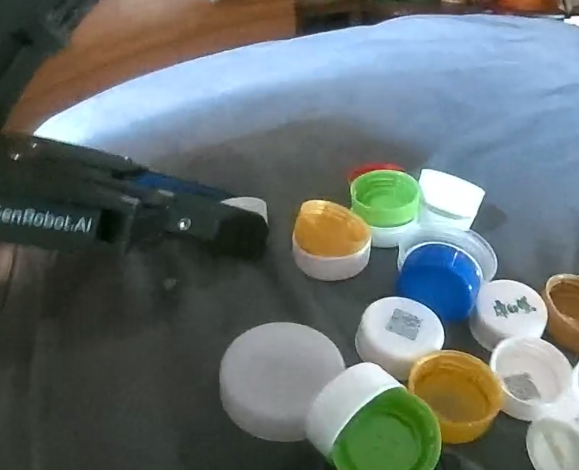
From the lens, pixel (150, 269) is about 190 mm away.
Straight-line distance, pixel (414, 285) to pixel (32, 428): 153 mm.
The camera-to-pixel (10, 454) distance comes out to 132 mm.
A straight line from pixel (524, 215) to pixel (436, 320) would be 106 mm long.
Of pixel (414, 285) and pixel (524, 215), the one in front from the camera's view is pixel (414, 285).
